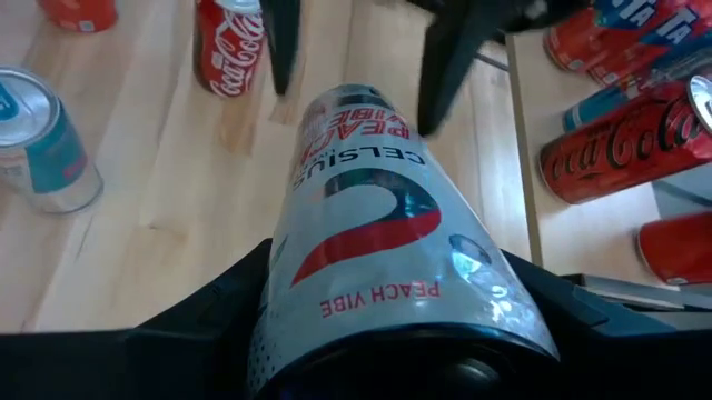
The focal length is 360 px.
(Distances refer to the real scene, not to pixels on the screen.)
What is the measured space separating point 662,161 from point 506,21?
19.0cm

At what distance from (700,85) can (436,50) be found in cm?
22.1

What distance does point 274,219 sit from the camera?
14.70 inches

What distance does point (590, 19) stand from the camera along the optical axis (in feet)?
1.205

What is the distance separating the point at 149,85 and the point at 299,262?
14.85 inches

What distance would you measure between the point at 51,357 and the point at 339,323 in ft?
0.106

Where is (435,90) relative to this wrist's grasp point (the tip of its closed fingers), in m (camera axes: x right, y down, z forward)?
(0.024, -0.064, 0.045)

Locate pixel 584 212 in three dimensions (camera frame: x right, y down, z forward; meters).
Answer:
(0.225, 0.016, 0.350)

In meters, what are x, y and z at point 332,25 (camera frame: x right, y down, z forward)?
(-0.030, -0.234, 0.492)

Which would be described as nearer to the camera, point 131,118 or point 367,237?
point 367,237

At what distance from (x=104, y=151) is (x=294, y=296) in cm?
34.8

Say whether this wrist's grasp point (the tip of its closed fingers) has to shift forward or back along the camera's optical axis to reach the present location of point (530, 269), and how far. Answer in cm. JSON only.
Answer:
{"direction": "back", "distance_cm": 2.6}

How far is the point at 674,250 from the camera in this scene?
331 mm

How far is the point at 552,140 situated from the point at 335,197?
1.087ft

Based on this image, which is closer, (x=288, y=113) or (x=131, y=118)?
(x=131, y=118)

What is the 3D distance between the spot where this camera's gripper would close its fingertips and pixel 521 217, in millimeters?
473

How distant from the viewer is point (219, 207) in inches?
13.95

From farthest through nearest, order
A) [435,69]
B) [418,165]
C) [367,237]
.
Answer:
[435,69]
[418,165]
[367,237]

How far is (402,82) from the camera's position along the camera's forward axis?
20.13 inches

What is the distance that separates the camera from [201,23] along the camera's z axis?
307 mm

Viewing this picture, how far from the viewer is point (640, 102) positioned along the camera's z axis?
26.7 cm

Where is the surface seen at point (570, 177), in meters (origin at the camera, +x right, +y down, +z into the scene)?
(0.187, -0.017, 0.311)

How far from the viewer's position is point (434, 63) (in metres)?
0.165

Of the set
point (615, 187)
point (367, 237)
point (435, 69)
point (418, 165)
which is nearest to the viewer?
point (367, 237)

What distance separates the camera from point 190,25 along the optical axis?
404 millimetres

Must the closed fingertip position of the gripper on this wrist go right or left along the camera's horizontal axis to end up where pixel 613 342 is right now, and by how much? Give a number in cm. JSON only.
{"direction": "right", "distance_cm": 2.9}

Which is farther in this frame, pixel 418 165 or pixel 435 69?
pixel 435 69
